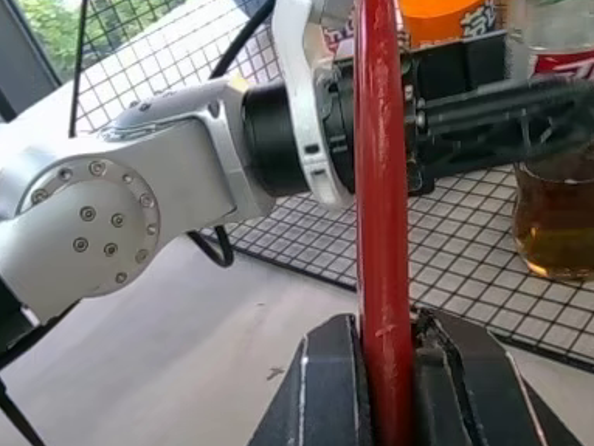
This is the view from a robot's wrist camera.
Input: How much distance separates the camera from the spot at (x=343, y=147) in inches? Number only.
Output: 9.0
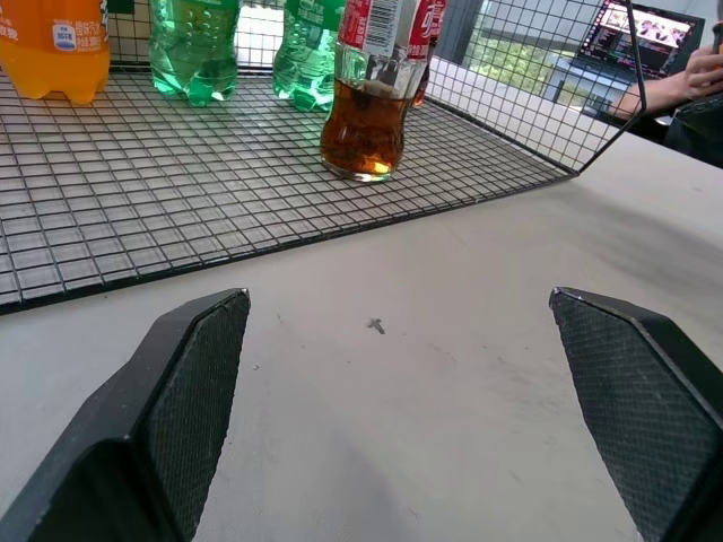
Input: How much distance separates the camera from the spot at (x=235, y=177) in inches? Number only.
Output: 9.9
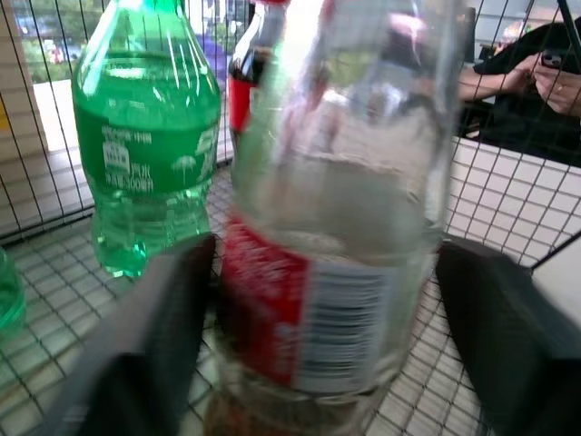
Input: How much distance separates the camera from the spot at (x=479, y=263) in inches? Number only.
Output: 3.0
